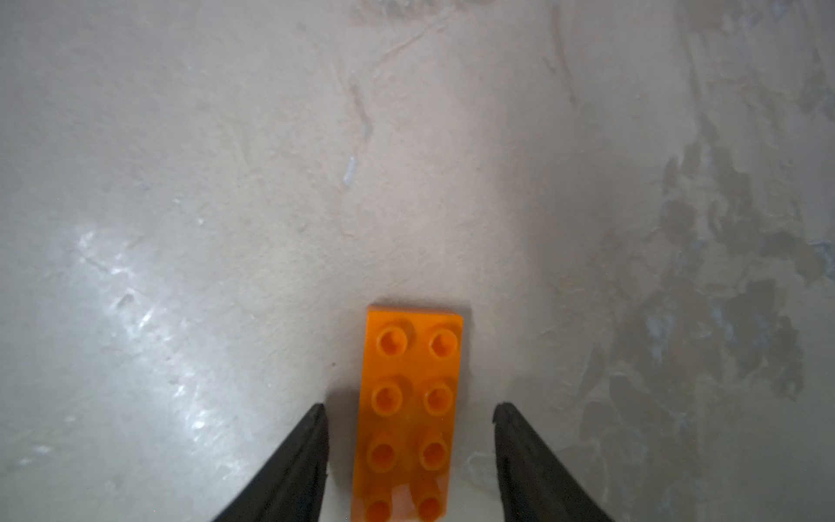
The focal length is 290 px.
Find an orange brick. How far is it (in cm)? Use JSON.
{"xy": [413, 339], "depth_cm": 9.4}
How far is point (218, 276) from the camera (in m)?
0.094
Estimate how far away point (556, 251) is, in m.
0.116
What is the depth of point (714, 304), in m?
0.132
